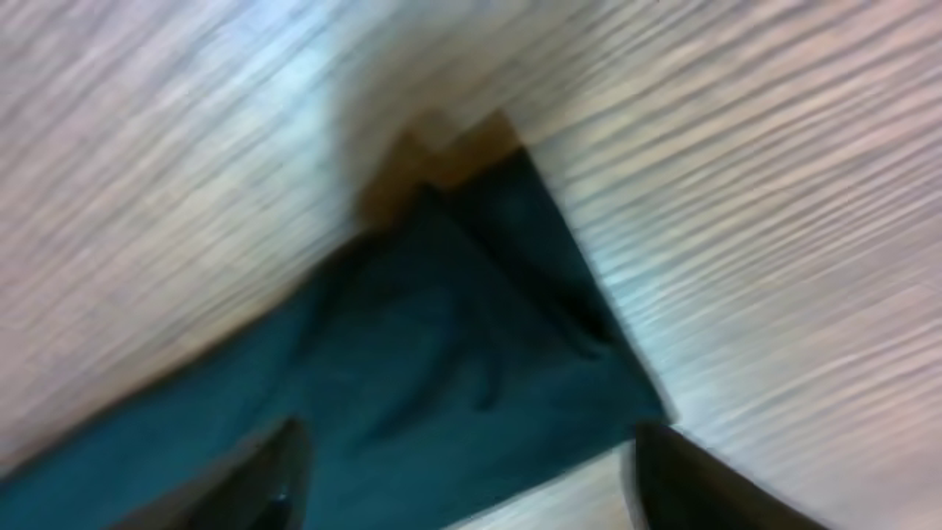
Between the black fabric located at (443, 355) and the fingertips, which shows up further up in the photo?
The black fabric located at (443, 355)
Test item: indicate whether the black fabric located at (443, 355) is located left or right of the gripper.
Left!
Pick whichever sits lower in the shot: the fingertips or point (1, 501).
Point (1, 501)
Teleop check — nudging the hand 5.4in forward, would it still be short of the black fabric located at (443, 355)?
no
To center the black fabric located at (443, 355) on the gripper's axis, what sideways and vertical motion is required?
Left 0.4in, then down 1.8in
